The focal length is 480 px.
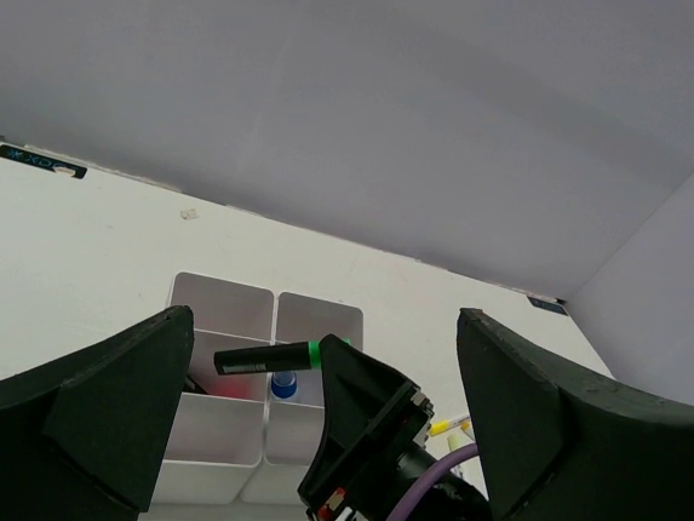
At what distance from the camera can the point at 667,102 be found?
0.827 m

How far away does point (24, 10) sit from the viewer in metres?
0.596

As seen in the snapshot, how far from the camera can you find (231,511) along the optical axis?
0.417 meters

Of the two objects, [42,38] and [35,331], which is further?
[42,38]

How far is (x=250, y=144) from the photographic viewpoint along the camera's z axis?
0.760m

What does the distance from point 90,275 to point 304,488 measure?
0.405 metres

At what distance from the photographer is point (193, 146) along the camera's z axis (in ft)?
2.450

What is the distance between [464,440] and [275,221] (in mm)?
451

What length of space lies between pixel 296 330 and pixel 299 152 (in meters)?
0.381

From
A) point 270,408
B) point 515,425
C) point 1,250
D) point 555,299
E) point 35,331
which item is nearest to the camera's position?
point 515,425

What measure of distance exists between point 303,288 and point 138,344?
1.947 ft

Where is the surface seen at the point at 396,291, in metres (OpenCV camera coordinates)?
(0.084, 0.052, 0.807)

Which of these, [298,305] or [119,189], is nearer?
[298,305]

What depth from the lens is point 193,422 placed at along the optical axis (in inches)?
15.67

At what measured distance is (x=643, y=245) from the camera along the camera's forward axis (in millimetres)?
996

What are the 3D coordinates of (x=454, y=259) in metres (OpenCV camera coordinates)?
(0.223, -0.001, 0.990)

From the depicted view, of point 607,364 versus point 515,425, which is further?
point 607,364

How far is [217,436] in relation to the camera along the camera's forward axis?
0.421 meters

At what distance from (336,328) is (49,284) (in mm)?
320

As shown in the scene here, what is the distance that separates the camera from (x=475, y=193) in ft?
2.914

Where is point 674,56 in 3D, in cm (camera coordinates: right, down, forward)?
(53.1, -33.2, 77.5)

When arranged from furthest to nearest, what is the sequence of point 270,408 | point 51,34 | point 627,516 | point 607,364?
point 607,364 > point 51,34 > point 270,408 > point 627,516

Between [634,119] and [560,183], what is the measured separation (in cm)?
15.9
